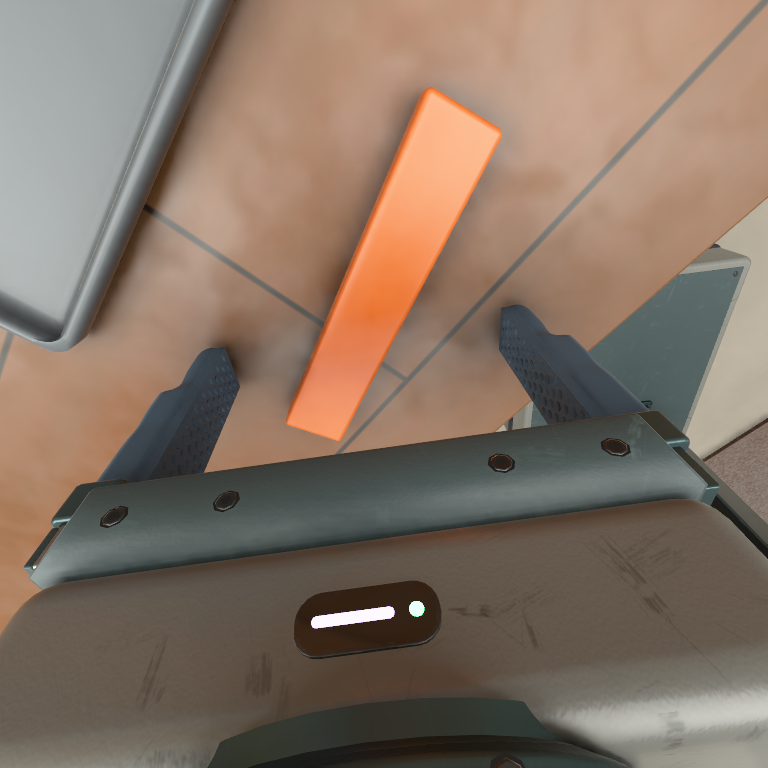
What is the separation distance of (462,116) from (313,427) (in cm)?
12.3

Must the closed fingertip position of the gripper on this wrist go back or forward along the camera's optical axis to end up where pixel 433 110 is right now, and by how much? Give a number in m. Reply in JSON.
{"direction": "back", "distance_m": 0.052}

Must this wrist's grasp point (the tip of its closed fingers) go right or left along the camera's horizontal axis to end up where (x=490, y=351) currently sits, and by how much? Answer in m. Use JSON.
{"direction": "right", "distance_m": 0.053}

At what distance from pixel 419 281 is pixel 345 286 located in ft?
0.085

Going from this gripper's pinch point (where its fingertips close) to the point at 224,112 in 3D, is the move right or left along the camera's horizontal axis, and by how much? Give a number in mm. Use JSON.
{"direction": "left", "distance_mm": 41}

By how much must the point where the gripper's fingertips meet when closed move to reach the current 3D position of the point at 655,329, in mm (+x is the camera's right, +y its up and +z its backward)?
(595, 103, -690)

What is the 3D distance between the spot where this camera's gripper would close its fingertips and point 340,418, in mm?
32

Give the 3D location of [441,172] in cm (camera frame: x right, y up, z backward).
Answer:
(1.7, 6.4, -12.0)

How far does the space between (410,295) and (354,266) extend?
22 mm

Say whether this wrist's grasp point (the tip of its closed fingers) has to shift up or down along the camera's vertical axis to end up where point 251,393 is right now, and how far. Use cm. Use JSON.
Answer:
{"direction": "down", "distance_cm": 1.9}

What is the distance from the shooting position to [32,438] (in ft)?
0.602

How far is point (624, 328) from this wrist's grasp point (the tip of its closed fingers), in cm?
87.0

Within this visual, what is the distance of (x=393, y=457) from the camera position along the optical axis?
0.076 m

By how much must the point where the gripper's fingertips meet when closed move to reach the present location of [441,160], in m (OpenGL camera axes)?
(0.025, 0.052, 0.045)

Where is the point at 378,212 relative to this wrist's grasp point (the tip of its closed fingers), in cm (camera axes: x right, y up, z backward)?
(0.6, 4.0, 3.8)

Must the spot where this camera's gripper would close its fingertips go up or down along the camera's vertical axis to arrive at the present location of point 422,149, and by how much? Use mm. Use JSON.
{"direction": "up", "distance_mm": 54}

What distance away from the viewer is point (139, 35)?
106 millimetres

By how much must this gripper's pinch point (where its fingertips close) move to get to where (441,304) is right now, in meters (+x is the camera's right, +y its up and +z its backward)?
(0.030, 0.017, 0.007)

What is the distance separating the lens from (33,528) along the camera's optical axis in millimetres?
216

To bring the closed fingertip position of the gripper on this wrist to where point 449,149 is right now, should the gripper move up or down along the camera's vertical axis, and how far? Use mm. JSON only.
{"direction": "up", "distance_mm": 55}
